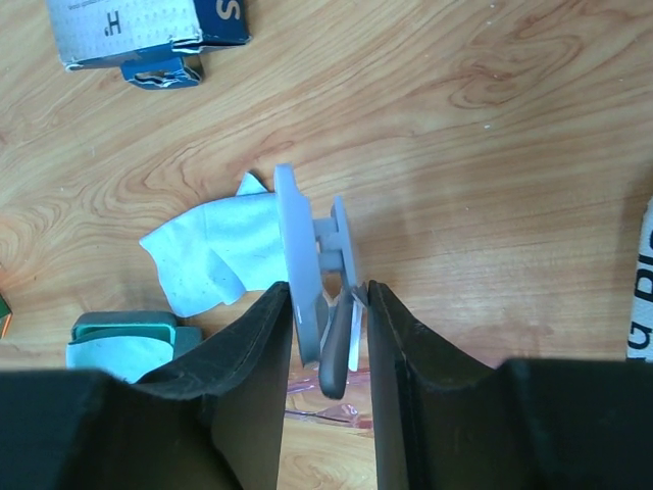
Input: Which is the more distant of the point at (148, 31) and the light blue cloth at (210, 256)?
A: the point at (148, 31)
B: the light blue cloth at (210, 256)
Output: B
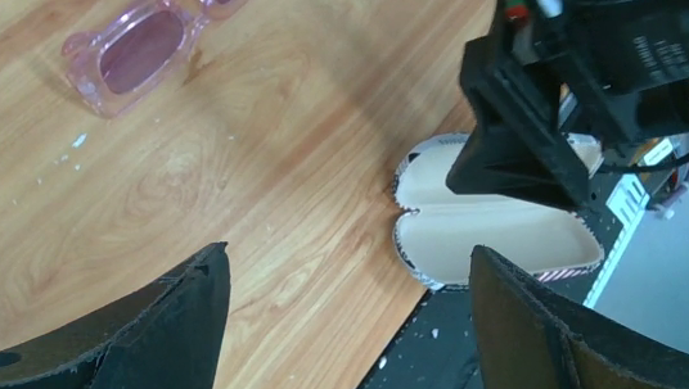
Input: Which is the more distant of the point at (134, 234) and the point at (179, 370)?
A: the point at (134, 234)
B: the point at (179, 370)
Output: A
